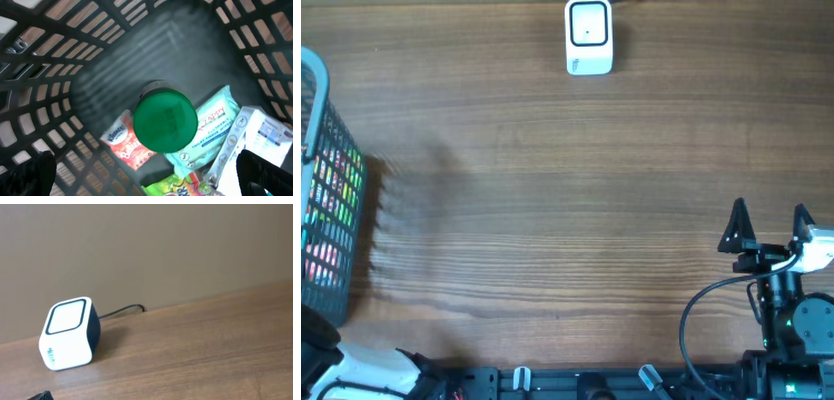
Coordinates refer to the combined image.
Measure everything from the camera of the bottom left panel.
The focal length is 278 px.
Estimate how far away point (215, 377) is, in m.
0.387
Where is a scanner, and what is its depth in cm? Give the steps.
Location: (70, 333)
Edge pixels: (39, 340), (100, 326)
Size in pixels = sqrt((100 - 39)^2 + (340 - 326)^2) = 63 px
True size ≈ 11.1 cm
Distance from the camera = focal length * true size / size in pixels = 278 * 11.1 / 63 = 49.0 cm
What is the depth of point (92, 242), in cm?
57.3
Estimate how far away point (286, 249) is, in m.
0.592
